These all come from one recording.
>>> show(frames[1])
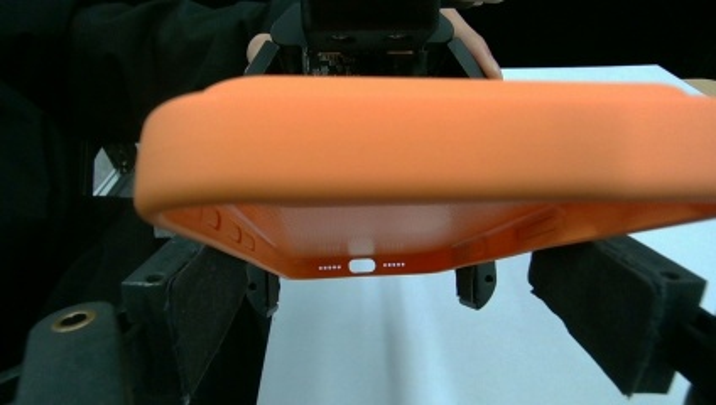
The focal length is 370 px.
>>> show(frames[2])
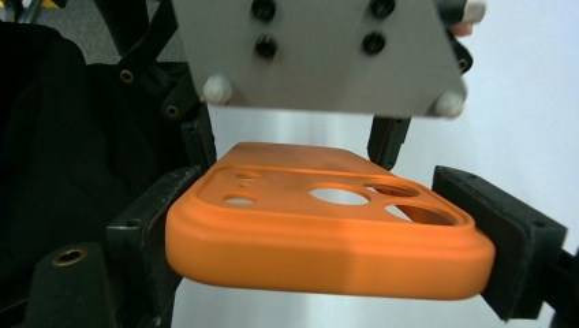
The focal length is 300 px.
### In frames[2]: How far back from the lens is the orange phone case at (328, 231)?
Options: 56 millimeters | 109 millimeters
56 millimeters

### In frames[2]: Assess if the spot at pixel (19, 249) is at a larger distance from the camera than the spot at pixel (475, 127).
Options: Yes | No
No

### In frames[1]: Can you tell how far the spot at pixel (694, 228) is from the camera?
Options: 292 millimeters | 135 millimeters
292 millimeters

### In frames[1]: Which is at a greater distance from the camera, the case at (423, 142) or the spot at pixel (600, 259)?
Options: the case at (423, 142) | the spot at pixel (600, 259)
the spot at pixel (600, 259)

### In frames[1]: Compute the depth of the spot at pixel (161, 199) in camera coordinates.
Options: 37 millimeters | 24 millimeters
37 millimeters

